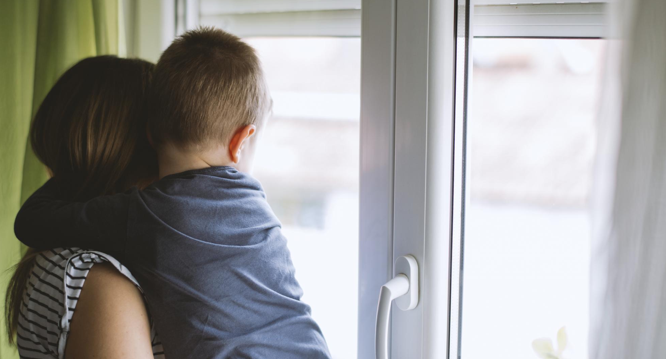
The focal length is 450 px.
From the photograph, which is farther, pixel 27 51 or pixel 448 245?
pixel 27 51

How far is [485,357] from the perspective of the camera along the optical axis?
800mm

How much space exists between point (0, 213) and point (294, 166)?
72 cm

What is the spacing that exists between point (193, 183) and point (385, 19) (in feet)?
1.41

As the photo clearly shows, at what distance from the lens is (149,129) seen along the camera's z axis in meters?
0.81

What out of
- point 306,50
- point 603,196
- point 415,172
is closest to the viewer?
point 603,196

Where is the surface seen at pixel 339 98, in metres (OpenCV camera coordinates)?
(0.01, -0.16, 0.91)

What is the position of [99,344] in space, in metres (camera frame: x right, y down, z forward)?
(-0.34, 0.24, 0.66)

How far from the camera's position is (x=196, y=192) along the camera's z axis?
0.73 metres

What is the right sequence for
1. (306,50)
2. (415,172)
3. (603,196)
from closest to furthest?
(603,196) → (415,172) → (306,50)

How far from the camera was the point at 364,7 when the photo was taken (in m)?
0.81

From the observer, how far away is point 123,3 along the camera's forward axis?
115 centimetres

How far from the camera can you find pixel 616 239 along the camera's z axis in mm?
636

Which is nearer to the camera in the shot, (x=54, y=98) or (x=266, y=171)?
(x=54, y=98)

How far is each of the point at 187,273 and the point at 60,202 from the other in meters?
0.27

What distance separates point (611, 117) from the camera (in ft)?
2.09

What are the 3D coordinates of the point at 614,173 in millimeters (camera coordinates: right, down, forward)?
(395, -9, 636)

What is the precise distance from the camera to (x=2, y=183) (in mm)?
1086

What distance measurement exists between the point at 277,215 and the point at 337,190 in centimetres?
17

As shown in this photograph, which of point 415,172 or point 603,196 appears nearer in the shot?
point 603,196

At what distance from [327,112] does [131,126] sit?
0.37 meters

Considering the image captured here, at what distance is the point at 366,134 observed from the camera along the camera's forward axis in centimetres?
83

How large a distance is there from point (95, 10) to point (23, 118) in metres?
0.31
